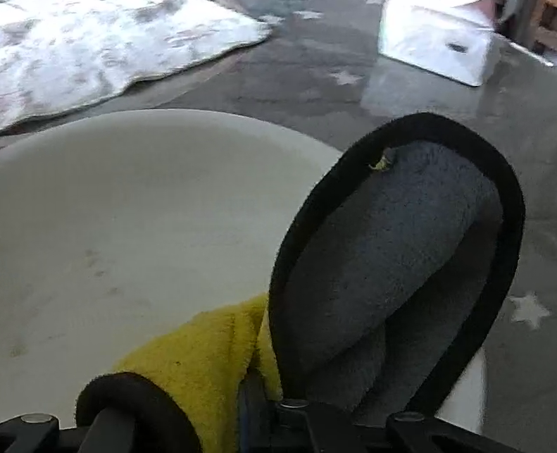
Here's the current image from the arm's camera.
- What is the distance between the camera and the point at <208, 401>? Measure in m.
- About 0.104 meters.
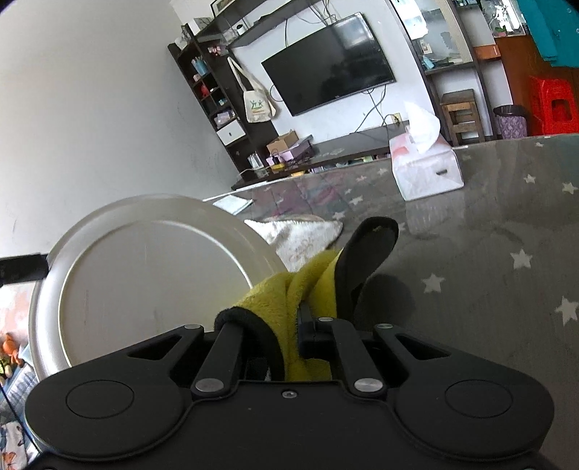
- What is the distance between the camera and the point at <191, 241>? Measure in m.
- About 0.173 meters.
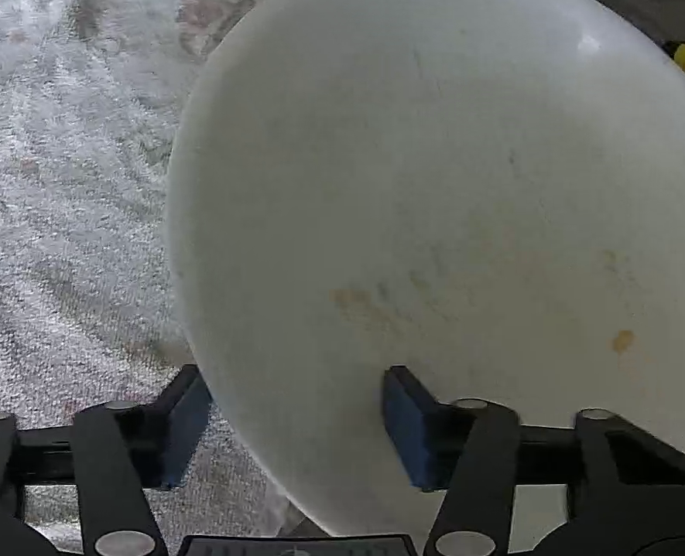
- What is the distance between the camera and the point at <532, 345>? Measure in m.
- About 0.188 meters.
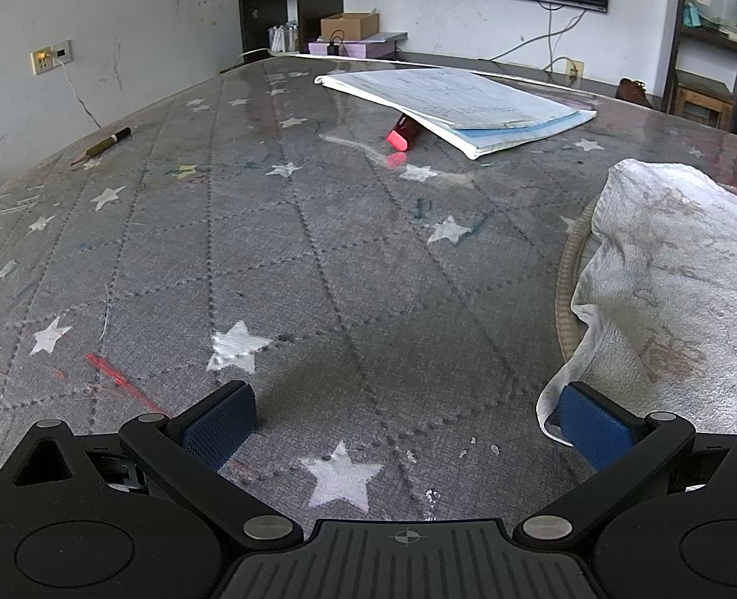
- What is the distance between the camera and the point at <463, 195>? Measure in m.
- About 0.269 meters.
